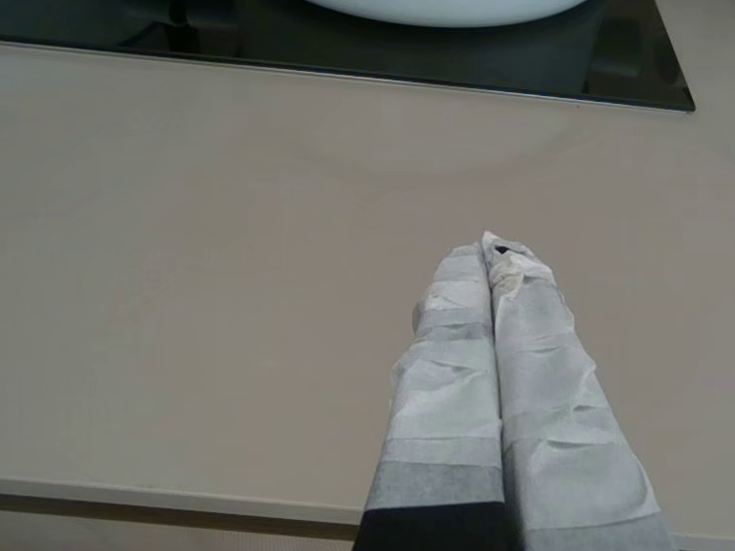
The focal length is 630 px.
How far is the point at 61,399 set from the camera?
0.800 feet

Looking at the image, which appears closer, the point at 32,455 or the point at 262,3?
the point at 32,455

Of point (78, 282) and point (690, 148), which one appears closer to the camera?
point (78, 282)

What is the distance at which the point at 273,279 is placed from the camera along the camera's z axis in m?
0.278

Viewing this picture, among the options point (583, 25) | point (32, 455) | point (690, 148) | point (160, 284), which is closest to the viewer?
point (32, 455)

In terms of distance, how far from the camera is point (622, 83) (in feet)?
1.198

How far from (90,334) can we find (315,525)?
121 millimetres

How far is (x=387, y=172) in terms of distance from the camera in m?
0.321

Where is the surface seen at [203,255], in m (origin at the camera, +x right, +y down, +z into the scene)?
(-0.072, -0.009, 0.288)

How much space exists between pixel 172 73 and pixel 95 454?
0.232m

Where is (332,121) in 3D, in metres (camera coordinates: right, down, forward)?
(-0.018, -0.083, 0.347)

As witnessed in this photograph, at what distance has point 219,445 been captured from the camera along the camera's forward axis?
0.752 ft

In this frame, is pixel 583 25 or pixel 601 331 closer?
pixel 601 331

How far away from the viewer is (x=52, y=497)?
22.3 centimetres

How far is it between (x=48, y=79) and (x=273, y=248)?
18.8cm

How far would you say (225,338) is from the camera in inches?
10.19

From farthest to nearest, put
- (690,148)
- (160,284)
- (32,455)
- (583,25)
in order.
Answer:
(583,25), (690,148), (160,284), (32,455)

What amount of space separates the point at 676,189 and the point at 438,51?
167mm

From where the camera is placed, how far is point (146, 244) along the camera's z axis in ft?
0.961

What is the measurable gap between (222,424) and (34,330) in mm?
91

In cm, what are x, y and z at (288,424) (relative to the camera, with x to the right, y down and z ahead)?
(-2.8, 5.5, 23.4)

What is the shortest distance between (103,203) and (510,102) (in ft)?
0.725

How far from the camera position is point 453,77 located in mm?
369
